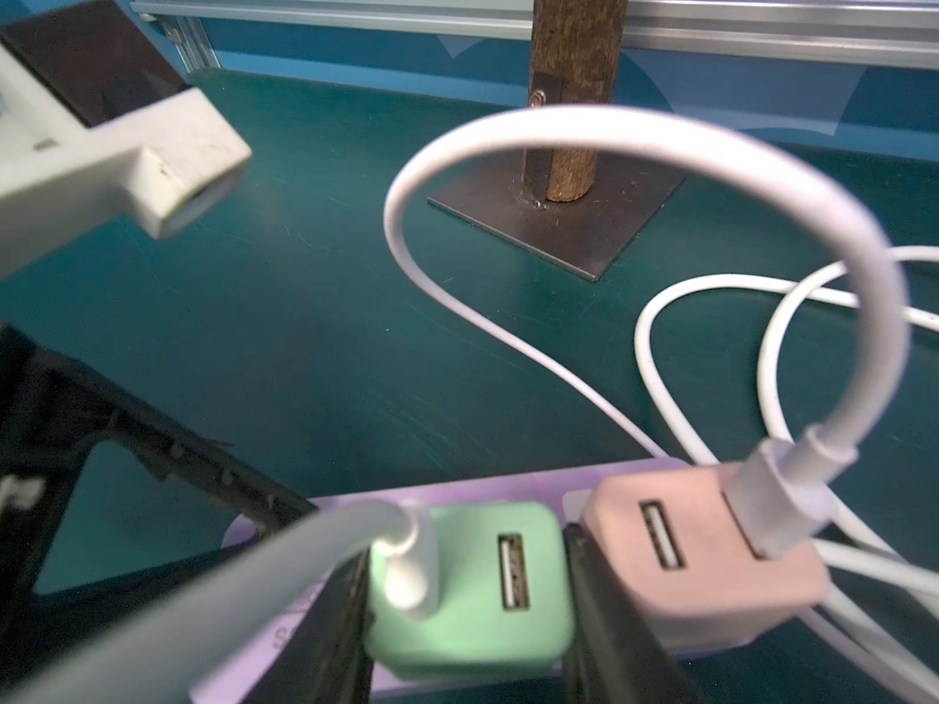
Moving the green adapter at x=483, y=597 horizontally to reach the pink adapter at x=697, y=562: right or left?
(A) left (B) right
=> (B) right
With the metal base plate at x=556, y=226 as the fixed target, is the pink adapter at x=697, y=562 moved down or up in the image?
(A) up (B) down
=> (A) up
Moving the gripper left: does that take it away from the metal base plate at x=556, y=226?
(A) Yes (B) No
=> (A) Yes
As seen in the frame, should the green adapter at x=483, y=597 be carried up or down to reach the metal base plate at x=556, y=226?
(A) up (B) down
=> (A) up
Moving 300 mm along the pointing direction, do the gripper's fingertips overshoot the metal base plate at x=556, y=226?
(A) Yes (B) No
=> (A) Yes
